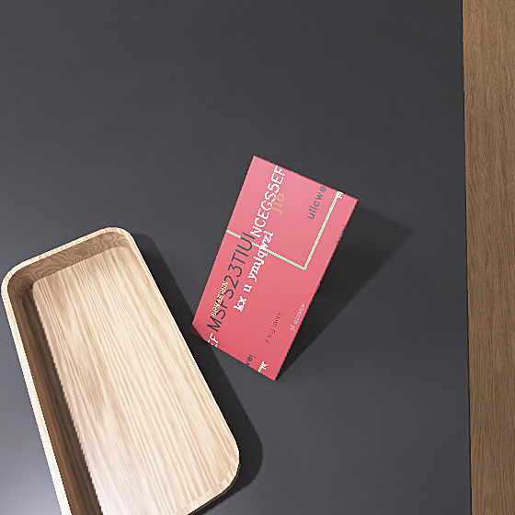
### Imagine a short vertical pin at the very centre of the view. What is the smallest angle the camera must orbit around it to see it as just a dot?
32°.

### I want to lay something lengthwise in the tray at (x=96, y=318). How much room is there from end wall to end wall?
212 mm.

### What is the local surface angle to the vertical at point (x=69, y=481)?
0°.

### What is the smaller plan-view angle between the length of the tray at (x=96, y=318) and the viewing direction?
30°.

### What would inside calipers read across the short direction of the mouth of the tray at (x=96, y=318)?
96 mm.

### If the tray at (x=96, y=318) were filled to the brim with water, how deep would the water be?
23 mm.

